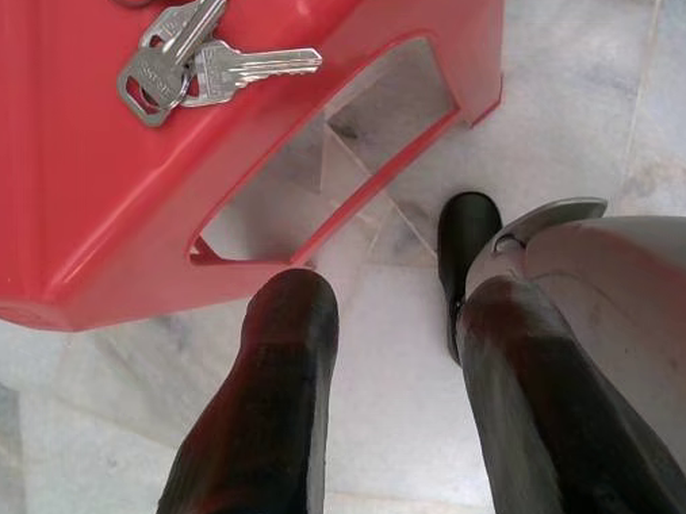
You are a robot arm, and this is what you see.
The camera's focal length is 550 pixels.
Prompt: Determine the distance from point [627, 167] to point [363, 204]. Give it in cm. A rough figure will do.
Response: approx. 30 cm

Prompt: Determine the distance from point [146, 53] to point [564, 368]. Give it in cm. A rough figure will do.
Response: approx. 16 cm

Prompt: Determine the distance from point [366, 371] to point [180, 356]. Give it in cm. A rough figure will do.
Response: approx. 23 cm

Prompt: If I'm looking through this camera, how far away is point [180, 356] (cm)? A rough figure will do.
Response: approx. 69 cm

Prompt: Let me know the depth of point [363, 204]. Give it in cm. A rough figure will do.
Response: approx. 50 cm

